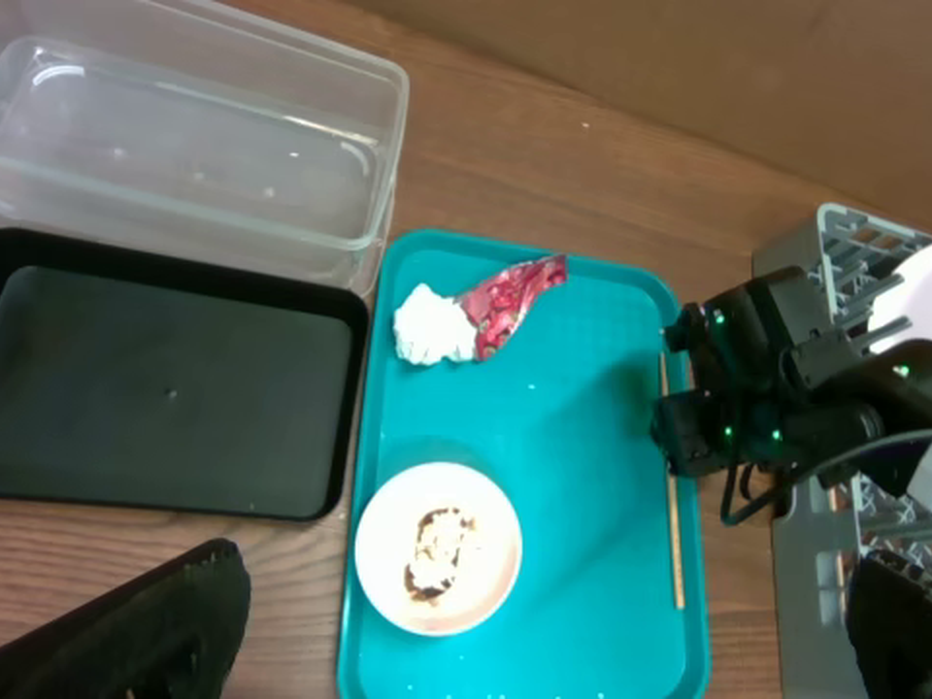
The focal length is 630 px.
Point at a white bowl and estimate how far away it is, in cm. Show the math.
Pixel: (435, 486)
Opposite edges: (377, 610), (498, 489)
Size in pixels = sqrt((498 - 377)**2 + (610 - 489)**2) = 171 px
Physical size ~ 12.0 cm
Depth = focal length * physical size / size in pixels = 630 * 12.0 / 171 = 44.2 cm
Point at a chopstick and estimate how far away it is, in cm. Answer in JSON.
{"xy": [680, 602], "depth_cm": 55.7}
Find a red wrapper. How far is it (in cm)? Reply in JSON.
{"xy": [496, 303], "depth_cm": 57.1}
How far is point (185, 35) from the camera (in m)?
0.508
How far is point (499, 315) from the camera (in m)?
0.572
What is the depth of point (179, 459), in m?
0.460
